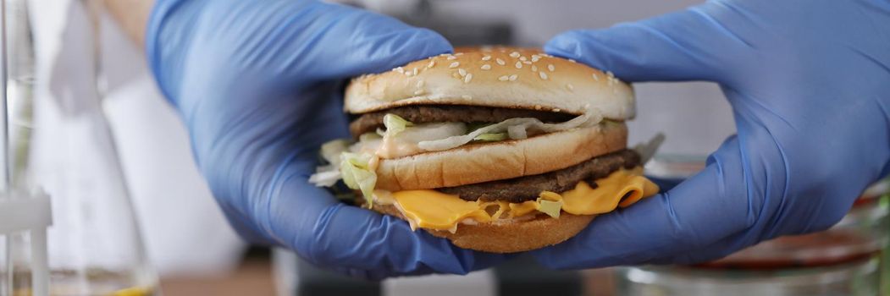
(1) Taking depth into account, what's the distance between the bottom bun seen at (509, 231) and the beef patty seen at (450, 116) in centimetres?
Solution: approx 4.6 cm
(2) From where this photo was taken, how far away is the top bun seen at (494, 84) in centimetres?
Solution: Looks like 42.4 cm.
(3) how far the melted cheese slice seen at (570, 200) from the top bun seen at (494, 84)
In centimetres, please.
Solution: Best guess: 5.1 cm.
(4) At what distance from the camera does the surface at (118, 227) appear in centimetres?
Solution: I'd say 48.4 cm.
